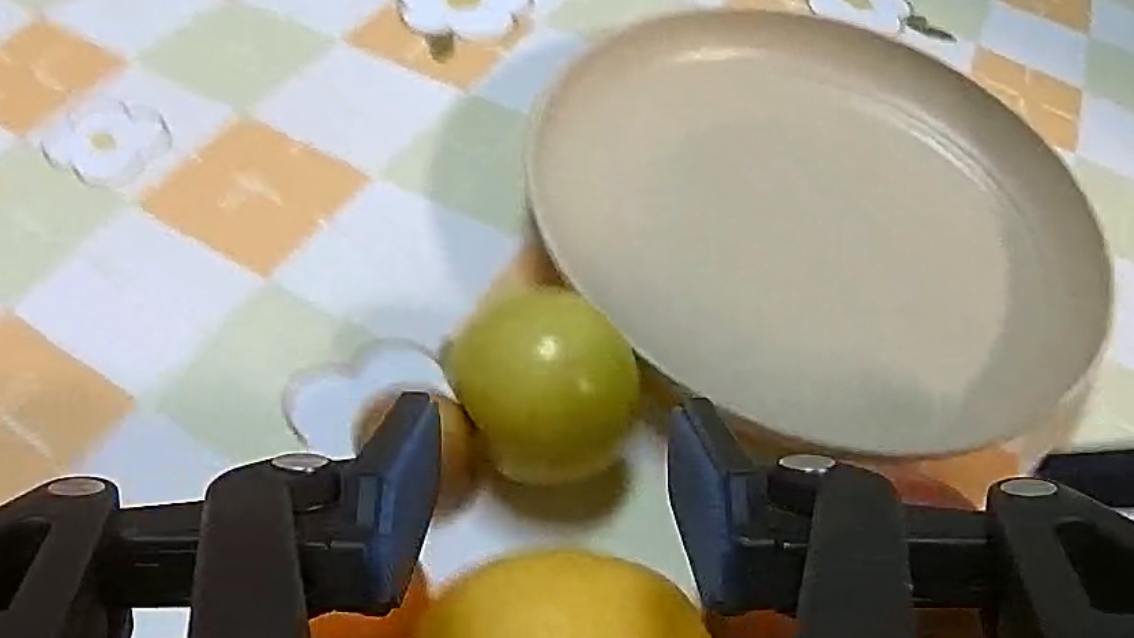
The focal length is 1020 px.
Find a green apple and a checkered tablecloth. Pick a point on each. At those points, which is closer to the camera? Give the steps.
Green apple: pixel (544, 383), depth ≈ 22.8 cm
Checkered tablecloth: pixel (162, 199), depth ≈ 30.5 cm
Comparison: 22.8 < 30.5
Closer: green apple
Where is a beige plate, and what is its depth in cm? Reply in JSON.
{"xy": [823, 226], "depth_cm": 32.7}
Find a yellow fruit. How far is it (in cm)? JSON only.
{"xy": [564, 635], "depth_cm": 17.1}
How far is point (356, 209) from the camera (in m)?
0.31
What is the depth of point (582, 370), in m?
0.23
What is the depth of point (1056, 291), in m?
0.30
